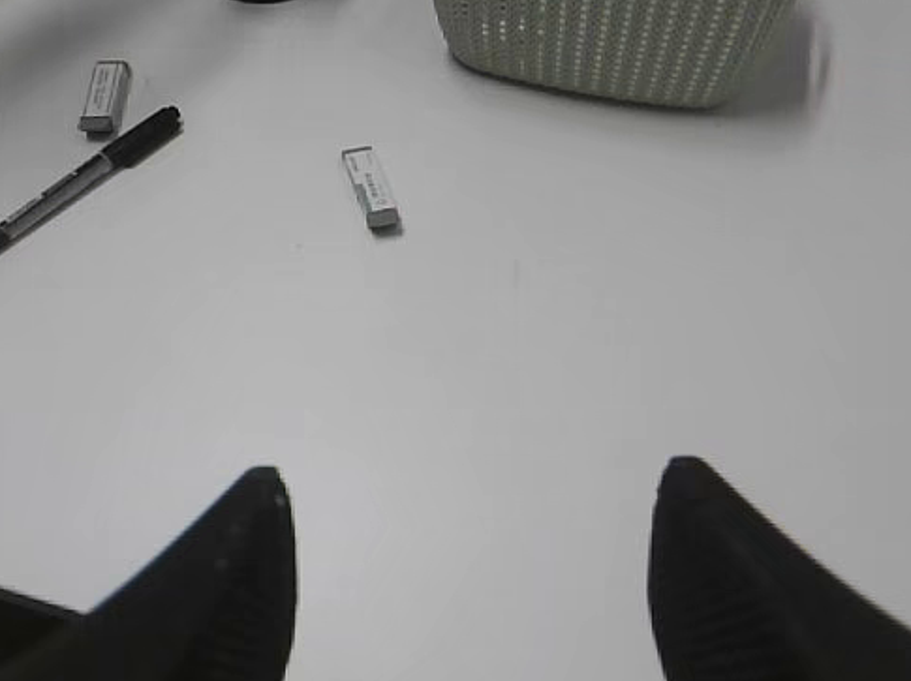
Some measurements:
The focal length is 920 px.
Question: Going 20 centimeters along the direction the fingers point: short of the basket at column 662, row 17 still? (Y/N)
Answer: Y

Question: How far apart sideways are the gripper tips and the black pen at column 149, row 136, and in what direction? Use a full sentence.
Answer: The left-right offset of the black pen at column 149, row 136 with respect to the end effector is 16.3 centimeters to the left.

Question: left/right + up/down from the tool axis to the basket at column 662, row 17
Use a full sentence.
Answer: Centering the claw on the basket at column 662, row 17 means moving it 10.0 centimeters to the right and 3.0 centimeters up.

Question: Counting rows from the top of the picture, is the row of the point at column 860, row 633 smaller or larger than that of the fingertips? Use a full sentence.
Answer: The row number is larger for the point at column 860, row 633.

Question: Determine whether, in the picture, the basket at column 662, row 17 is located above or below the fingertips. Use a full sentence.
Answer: The basket at column 662, row 17 appears above the fingertips in the picture.

